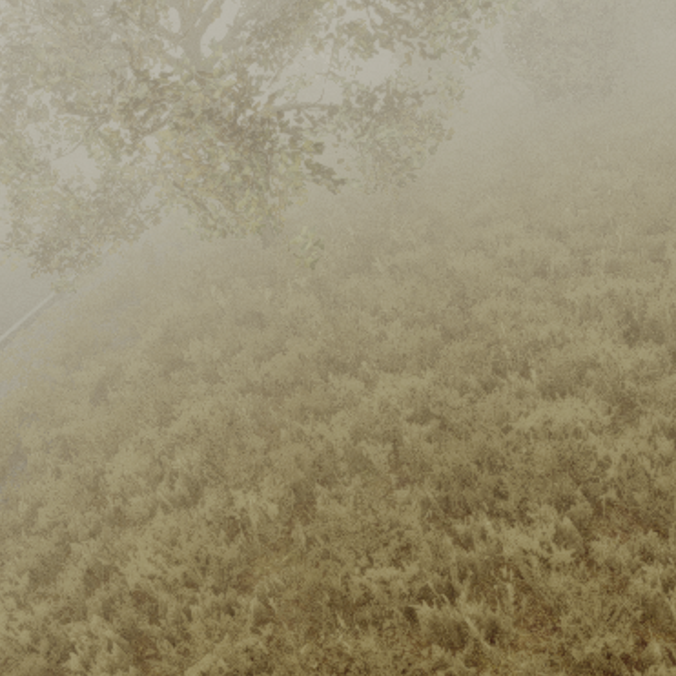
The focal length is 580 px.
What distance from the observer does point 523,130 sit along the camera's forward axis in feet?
54.8

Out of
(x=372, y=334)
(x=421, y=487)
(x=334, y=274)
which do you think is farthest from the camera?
(x=334, y=274)

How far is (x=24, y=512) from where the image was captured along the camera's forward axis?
6824mm

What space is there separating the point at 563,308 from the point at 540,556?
411 centimetres

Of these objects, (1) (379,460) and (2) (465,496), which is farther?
(1) (379,460)

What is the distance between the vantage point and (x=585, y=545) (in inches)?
197

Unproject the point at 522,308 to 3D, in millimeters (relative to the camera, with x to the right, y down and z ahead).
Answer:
(2370, -412, 7871)

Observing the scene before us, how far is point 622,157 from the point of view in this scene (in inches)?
483

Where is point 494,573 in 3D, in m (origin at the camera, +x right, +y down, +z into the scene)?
(1.23, 1.87, 4.98)

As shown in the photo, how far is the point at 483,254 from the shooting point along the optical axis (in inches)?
395

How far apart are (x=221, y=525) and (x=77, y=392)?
4343 millimetres

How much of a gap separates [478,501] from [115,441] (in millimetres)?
4581

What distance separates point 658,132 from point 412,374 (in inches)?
402

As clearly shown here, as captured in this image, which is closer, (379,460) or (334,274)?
(379,460)

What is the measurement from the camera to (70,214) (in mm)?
10301

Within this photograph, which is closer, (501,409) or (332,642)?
(332,642)

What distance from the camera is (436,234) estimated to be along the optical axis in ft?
36.0

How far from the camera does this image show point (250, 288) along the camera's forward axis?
11.4 m

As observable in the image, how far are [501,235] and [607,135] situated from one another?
561 cm

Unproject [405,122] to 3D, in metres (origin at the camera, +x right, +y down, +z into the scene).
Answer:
(1.25, -4.13, 11.02)

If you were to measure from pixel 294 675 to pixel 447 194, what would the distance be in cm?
1076

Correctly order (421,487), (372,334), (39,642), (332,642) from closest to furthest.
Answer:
(332,642) < (39,642) < (421,487) < (372,334)
